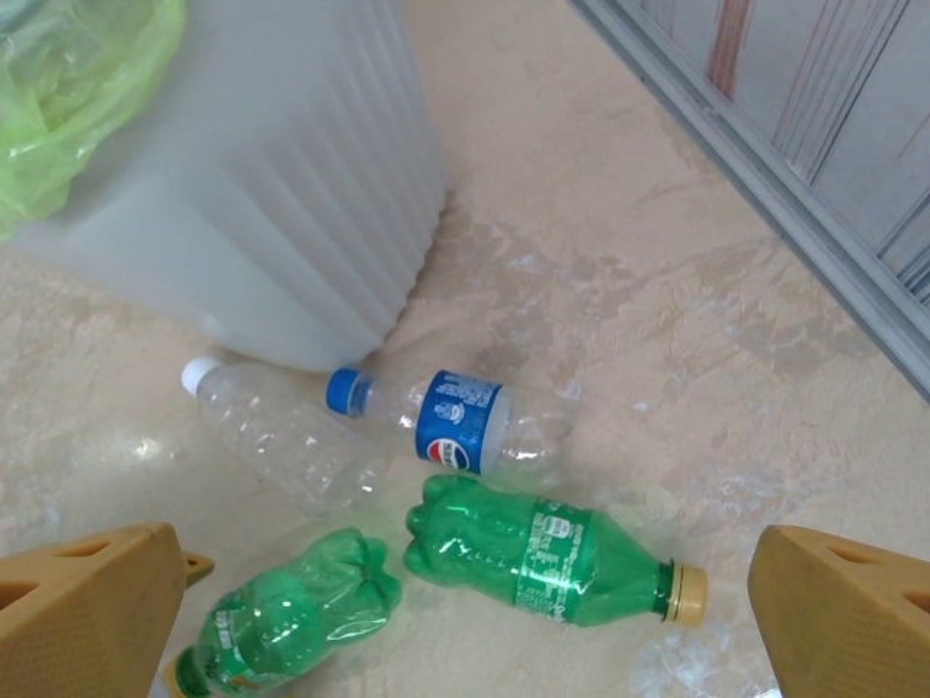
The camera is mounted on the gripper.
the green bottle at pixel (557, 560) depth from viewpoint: 29 cm
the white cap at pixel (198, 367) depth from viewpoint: 41 cm
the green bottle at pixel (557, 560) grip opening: 6 cm
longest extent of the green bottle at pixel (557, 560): 16 cm
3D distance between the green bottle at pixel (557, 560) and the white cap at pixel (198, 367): 28 cm
